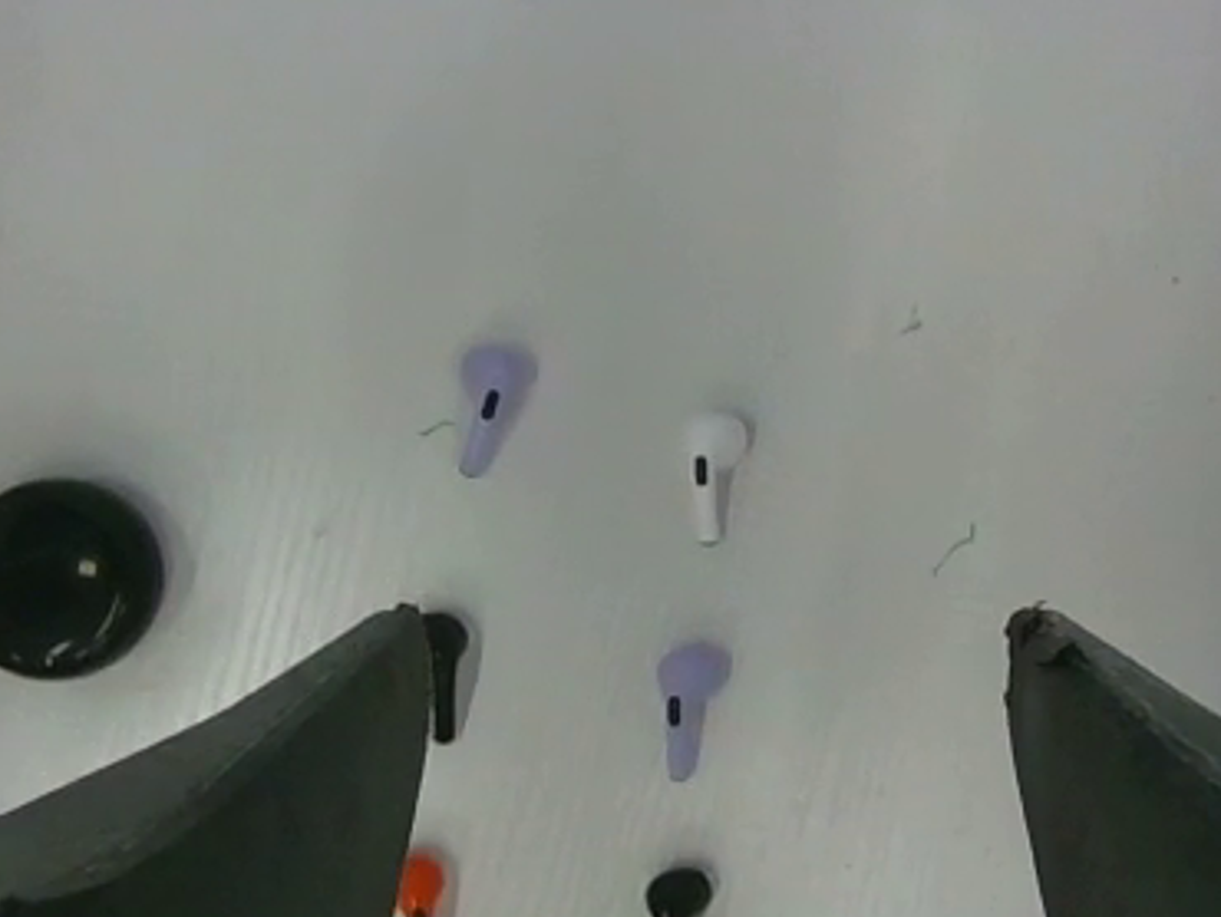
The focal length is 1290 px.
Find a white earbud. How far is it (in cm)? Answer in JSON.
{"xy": [714, 433], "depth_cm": 32.8}
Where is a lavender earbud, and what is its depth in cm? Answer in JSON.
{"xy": [691, 674], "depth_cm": 31.8}
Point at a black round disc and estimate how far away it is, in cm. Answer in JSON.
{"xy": [54, 569], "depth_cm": 30.1}
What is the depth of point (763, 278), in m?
0.333
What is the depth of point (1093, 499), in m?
0.334
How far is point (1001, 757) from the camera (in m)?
0.329
